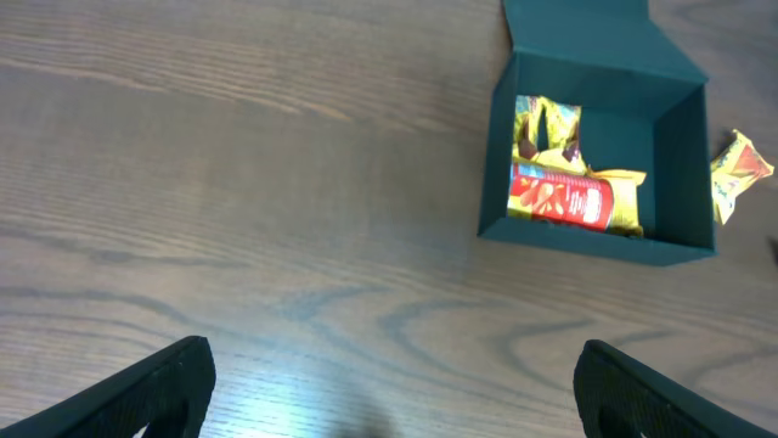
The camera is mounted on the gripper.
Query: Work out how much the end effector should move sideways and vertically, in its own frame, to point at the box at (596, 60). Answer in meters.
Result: right by 0.206; up by 0.042
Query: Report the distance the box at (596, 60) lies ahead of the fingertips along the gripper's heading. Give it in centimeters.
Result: 35.6
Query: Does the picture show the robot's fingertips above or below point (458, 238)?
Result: below
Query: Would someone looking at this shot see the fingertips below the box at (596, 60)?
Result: yes
